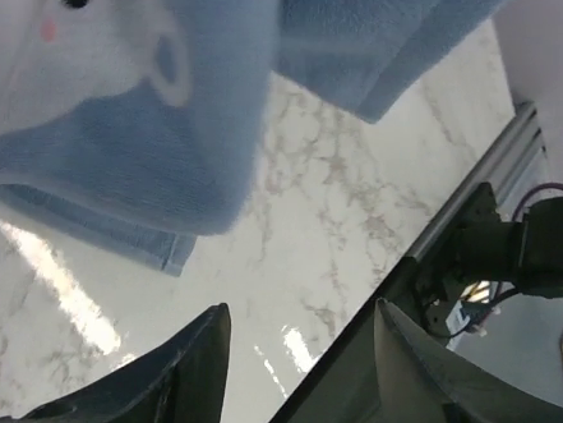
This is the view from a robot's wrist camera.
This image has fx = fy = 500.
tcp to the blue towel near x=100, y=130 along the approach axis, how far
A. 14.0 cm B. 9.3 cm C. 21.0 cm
B
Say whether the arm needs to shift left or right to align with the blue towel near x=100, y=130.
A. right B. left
B
